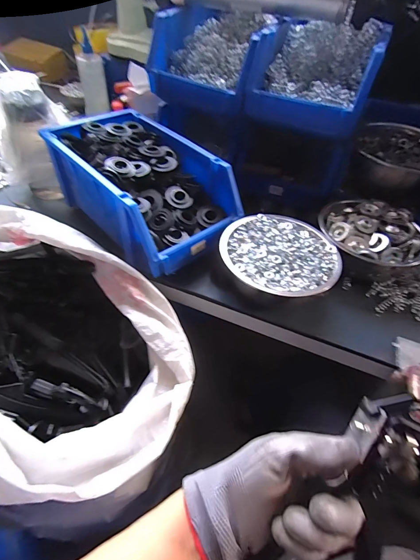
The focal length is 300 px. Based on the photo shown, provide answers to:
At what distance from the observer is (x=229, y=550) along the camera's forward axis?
21.3cm

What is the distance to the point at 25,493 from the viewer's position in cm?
27.5

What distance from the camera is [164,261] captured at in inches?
18.02

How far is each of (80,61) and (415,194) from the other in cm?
85.6

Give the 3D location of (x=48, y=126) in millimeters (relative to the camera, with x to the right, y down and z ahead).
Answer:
(-301, -284, 562)

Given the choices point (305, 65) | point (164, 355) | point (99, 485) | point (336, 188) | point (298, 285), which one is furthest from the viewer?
point (336, 188)

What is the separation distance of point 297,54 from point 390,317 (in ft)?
1.69

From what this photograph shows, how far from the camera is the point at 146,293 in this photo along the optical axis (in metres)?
0.45

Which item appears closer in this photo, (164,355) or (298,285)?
(164,355)

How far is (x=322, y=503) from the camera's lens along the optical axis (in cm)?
19.8

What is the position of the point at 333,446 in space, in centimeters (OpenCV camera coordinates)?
(8.4, 11.4, 20.5)

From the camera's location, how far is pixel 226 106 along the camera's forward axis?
0.57m

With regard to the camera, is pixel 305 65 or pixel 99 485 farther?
pixel 305 65

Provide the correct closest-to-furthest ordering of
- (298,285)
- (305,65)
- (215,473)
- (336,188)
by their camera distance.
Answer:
1. (215,473)
2. (298,285)
3. (305,65)
4. (336,188)

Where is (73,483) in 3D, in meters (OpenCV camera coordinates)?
(-0.143, 0.214, 0.311)

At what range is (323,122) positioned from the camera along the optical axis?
1.767ft

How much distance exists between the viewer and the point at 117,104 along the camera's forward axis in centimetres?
82.3

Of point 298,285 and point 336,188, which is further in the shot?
point 336,188

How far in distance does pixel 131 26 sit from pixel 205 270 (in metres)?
0.81

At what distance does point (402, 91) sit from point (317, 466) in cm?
111.1

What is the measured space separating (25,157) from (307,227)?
54.3 cm

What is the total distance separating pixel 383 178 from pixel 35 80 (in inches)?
26.26

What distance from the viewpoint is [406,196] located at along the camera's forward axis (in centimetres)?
66.3
